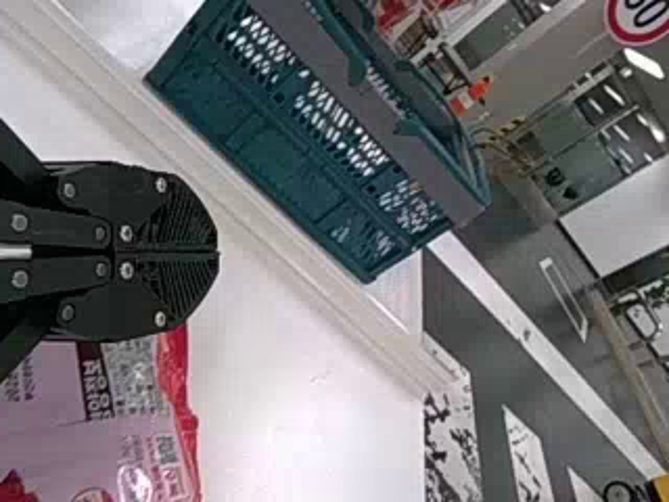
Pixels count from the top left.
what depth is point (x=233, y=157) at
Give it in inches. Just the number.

16.6

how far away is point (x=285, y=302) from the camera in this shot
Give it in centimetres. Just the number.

38.8

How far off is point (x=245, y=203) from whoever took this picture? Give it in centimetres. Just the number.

37.6

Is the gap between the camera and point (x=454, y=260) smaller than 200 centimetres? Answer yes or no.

No.

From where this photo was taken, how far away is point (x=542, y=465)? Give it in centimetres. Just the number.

245.0

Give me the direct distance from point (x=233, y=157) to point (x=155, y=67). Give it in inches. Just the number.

3.8

